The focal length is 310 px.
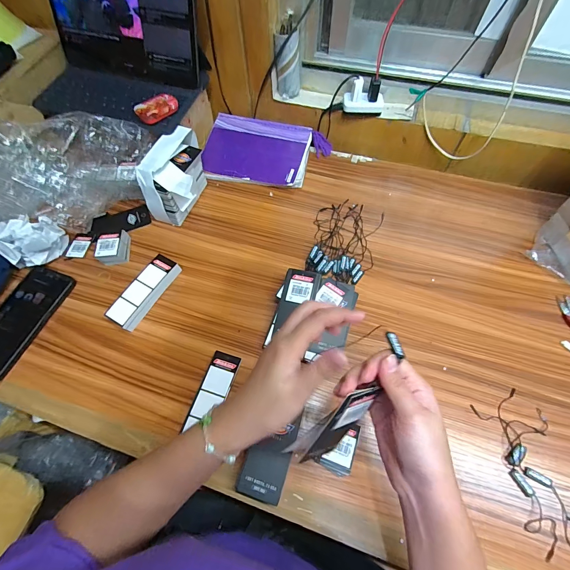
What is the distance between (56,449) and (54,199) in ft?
1.31

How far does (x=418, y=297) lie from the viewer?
47.0 cm

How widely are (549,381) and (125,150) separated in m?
0.70

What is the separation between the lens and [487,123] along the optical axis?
553 millimetres

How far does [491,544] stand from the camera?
0.34 meters

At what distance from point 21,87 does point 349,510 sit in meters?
0.82

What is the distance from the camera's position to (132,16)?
507 mm

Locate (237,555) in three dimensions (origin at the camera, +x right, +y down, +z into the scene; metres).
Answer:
(-0.042, 0.240, 0.271)

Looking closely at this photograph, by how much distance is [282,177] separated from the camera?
1.892 feet

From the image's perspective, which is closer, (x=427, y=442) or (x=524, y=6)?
(x=427, y=442)

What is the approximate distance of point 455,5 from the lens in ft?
1.58

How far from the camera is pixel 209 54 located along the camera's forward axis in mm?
544

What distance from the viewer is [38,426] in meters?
0.47

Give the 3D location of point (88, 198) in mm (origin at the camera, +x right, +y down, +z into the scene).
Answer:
(-305, -133, 475)

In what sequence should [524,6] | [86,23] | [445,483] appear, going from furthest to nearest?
[86,23]
[524,6]
[445,483]

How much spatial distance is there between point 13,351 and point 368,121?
0.69 meters

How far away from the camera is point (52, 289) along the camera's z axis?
478mm

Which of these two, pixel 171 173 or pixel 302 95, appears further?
pixel 302 95

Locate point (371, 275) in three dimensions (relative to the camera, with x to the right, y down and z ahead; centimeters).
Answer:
(13.8, -1.5, 49.2)

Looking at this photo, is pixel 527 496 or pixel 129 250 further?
pixel 129 250

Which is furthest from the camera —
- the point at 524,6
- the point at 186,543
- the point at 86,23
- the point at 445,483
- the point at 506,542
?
the point at 86,23

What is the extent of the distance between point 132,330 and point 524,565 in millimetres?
548

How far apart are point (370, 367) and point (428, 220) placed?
0.37m
